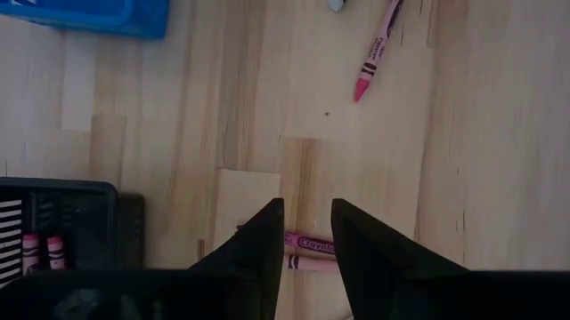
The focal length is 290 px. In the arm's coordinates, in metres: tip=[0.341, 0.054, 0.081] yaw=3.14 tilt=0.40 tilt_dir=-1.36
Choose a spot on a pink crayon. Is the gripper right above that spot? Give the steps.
Pink crayon: pixel (311, 244)
Spot straight below the gripper: (313, 196)
Gap right in the picture ≈ -0.002 m
Gap up in the picture ≈ -0.031 m
Picture right, in the arm's axes = (cos(yaw), sin(yaw)) = (cos(3.14), sin(3.14)) = (-1.000, 0.002)
Picture up, in the arm's axes = (-sin(yaw), cos(yaw)) = (-0.002, -1.000)
Move = gap right * picture right + gap up * picture up = -0.002 * (-1.000, 0.002) + (-0.031) * (-0.002, -1.000) = (0.002, 0.031) m
Target = tip + move = (0.341, 0.054) + (0.002, 0.031) = (0.343, 0.085) m
Distance to move = sqrt(0.002^2 + 0.031^2) = 0.031 m
Lined up (within 0.02 m)? 0.031 >= 0.02, so no
